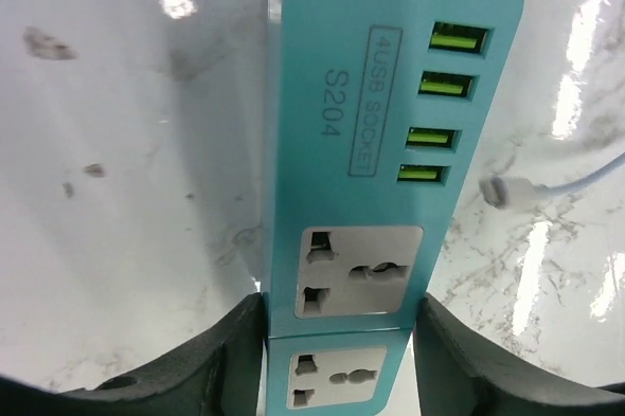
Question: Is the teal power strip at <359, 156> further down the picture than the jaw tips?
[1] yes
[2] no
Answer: 2

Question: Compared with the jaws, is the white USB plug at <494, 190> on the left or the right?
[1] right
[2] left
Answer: 1

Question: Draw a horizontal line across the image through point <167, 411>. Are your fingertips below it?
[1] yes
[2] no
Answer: 2

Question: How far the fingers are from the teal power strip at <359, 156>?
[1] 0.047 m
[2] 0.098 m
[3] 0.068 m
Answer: 3

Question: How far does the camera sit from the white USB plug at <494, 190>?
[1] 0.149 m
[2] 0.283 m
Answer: 1

